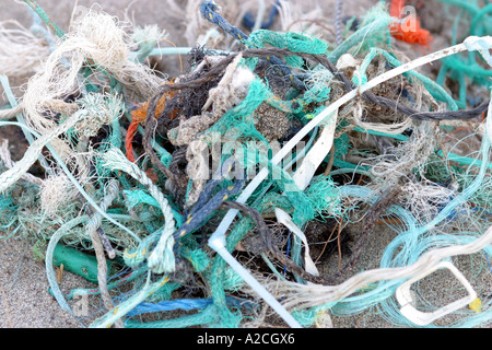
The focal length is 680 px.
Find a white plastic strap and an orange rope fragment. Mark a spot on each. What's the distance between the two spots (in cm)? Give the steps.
White plastic strap: pixel (438, 312), depth ≈ 62.5 cm
Orange rope fragment: pixel (141, 118), depth ≈ 70.9 cm
Offset across the image ≈ 33.8 cm
Depth offset = 70.9 − 62.5 = 8.4 cm
Straight-line distance = √(offset across the image² + depth offset²) = √(33.8² + 8.4²) = 34.8 cm
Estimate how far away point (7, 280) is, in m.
0.705
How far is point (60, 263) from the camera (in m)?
0.713
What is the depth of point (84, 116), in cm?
68.9
